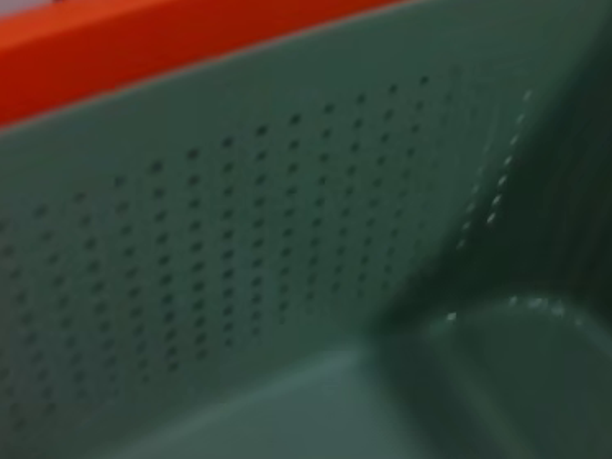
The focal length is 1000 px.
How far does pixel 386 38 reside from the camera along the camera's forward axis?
10.06 inches

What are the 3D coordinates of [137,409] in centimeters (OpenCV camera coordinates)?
(-5.5, 5.9, 33.3)

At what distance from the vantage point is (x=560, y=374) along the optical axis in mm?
381

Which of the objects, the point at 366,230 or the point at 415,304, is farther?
the point at 415,304

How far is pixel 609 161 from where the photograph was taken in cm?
33.7

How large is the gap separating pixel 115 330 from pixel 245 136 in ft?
0.244

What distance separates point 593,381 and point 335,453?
10.3cm

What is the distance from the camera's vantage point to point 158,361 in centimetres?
31.6

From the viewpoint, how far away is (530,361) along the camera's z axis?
38.3 cm

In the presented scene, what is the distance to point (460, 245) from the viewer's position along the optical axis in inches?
14.32

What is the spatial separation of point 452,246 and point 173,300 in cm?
11.5

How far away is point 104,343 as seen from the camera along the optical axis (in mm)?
292

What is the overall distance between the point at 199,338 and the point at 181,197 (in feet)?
0.243

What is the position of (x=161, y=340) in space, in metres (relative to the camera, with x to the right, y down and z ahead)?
(-0.044, 0.034, 0.308)

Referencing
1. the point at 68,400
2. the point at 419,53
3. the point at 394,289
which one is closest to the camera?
the point at 419,53

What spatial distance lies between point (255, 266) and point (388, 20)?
0.091 meters

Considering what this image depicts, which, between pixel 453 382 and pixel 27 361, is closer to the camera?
pixel 27 361

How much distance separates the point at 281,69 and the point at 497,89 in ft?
0.278

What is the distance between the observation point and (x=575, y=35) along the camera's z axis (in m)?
0.293

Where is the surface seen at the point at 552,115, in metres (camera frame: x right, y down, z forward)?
(0.079, -0.037, 0.321)

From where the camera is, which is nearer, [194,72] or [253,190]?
[194,72]

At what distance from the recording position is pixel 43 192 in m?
0.231

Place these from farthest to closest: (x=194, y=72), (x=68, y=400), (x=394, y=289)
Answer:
1. (x=394, y=289)
2. (x=68, y=400)
3. (x=194, y=72)
